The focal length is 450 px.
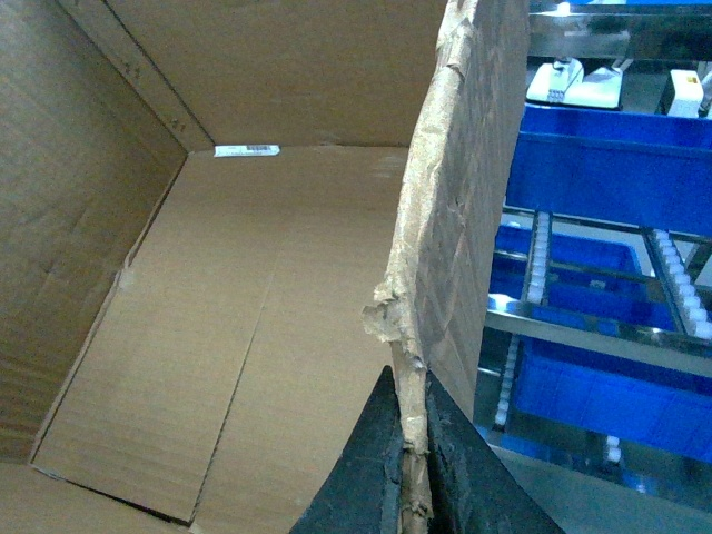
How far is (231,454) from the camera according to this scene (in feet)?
0.90

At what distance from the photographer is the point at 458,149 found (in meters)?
0.12

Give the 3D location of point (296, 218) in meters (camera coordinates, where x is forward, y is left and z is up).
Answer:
(0.359, 0.054, 0.044)

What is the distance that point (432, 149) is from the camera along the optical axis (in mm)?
101

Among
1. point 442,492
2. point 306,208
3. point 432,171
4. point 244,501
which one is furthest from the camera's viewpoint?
point 306,208

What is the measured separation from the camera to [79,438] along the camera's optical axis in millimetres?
304

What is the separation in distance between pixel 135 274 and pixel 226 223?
0.09m

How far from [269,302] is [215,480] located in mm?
121

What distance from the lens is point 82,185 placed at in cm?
33.3

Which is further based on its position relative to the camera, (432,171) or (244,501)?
(244,501)

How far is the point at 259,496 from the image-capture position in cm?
25.9

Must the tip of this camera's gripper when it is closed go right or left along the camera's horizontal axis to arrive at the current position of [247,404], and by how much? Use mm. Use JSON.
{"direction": "left", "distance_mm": 84}

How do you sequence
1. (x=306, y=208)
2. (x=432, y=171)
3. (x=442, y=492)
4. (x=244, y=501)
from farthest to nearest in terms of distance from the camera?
(x=306, y=208), (x=244, y=501), (x=432, y=171), (x=442, y=492)

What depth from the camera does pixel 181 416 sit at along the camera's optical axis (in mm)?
296

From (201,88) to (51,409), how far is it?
26.6cm

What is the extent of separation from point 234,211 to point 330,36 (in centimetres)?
16.3

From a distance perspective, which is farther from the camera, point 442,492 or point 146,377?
point 146,377

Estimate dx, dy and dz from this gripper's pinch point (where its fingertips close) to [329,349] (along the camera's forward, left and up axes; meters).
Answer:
(0.195, 0.031, -0.027)

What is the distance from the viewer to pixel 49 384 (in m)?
0.32

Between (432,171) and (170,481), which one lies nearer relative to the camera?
(432,171)

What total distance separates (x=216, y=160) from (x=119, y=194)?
0.09 meters

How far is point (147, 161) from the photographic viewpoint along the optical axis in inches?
15.12

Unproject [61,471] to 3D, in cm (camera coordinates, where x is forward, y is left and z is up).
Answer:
(29.5, 20.0, -13.1)

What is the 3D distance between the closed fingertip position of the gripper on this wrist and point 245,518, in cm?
20.8

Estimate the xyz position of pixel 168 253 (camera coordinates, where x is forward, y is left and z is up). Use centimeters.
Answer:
(37.2, 16.2, 1.7)

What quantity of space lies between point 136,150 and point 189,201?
0.06 metres

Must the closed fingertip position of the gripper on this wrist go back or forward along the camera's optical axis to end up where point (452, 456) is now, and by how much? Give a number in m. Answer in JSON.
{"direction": "back", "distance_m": 0.031}
